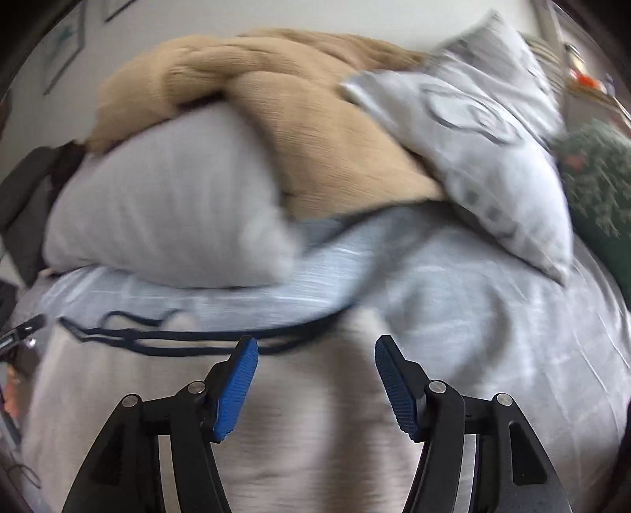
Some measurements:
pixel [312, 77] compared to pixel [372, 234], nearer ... Pixel [312, 77].
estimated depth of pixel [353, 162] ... 20 cm.
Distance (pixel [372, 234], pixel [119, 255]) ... 38 cm.
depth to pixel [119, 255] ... 28 cm.
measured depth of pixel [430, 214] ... 31 cm.
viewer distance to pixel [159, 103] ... 22 cm.
